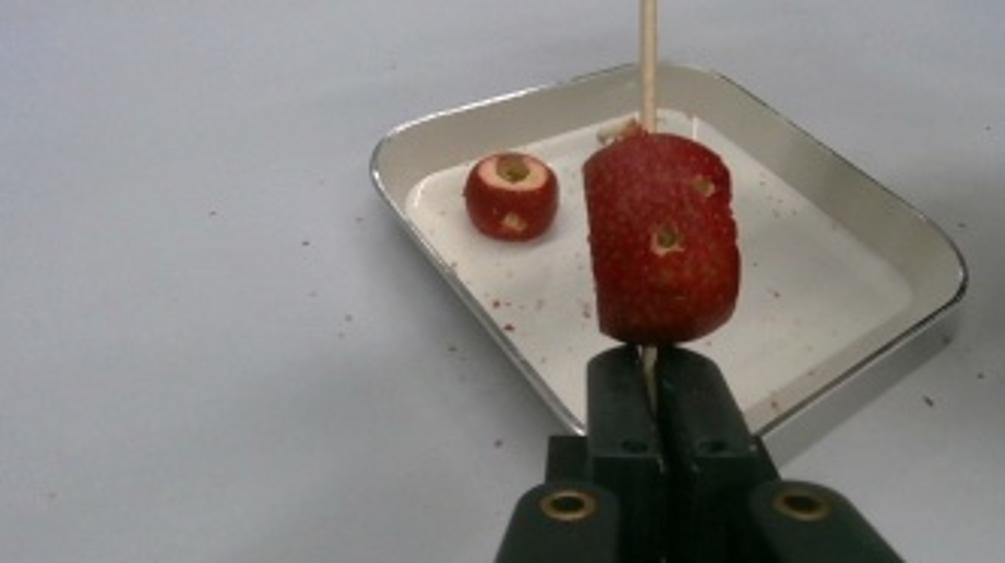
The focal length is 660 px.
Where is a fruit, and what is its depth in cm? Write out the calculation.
Pixel: (513, 189)
Endpoints: (464, 196), (558, 196)
Size in the image = 558 − 464 = 94 px
Physical size ≈ 2.9 cm
Depth = focal length × physical size ÷ size in the image = 660 × 2.9 ÷ 94 = 20.4 cm
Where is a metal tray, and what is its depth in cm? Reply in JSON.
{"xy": [852, 264], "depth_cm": 22.4}
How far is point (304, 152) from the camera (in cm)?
22.9
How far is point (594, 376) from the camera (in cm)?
9.4
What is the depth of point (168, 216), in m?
0.201
